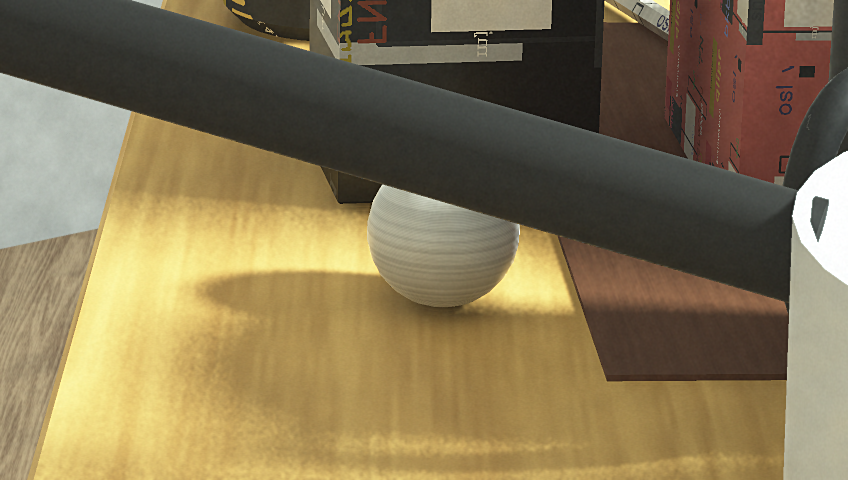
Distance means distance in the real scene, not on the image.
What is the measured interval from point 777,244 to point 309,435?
0.168m

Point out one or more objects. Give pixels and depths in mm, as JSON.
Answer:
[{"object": "ball", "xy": [438, 248], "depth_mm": 797}]

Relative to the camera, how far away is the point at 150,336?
31.32 inches

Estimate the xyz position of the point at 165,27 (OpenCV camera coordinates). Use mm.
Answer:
(-52, -43, 631)

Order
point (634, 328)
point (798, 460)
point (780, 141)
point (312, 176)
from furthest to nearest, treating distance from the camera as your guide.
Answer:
point (312, 176), point (780, 141), point (634, 328), point (798, 460)

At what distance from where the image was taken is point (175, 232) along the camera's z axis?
87.2cm

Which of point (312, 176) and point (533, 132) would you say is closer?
point (533, 132)

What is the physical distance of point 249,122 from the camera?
627 mm

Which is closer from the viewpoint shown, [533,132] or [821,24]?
[533,132]

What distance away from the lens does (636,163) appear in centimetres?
61.4

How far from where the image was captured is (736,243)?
0.608 meters

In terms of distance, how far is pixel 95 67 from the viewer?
24.85 inches

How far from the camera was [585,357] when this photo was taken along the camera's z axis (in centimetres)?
78.8

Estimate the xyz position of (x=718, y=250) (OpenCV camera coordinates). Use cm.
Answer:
(5.7, 0.2, 60.9)

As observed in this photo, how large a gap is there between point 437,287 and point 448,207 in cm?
2.1

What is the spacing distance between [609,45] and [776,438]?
0.337 m

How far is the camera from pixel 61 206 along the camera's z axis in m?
3.657

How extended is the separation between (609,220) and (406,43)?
27.5cm
